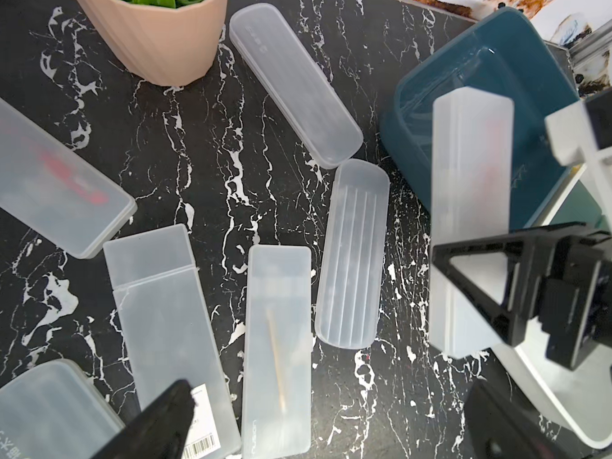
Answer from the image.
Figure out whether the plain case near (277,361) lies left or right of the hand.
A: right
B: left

B: left

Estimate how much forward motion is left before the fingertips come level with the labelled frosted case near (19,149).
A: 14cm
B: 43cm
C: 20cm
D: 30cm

C: 20cm

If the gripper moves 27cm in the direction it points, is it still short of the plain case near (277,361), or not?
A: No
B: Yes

A: No

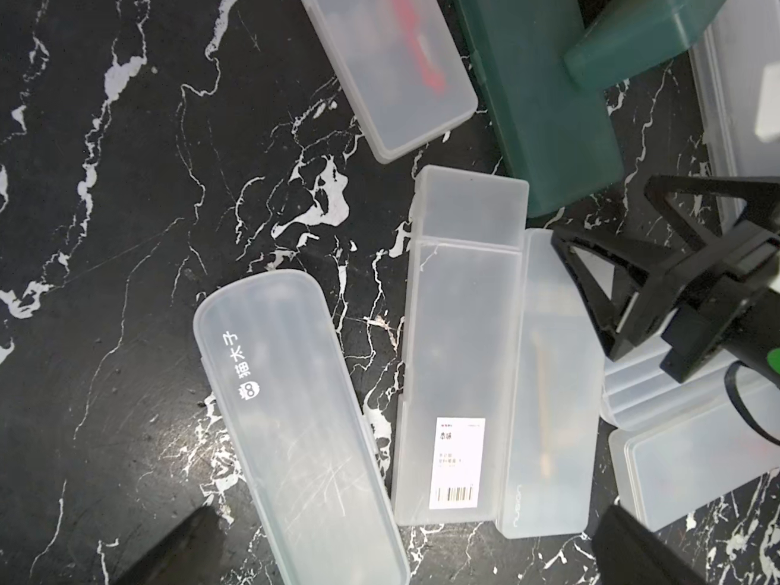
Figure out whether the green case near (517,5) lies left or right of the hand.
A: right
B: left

A: right

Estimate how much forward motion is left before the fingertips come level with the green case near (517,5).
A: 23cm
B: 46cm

A: 23cm

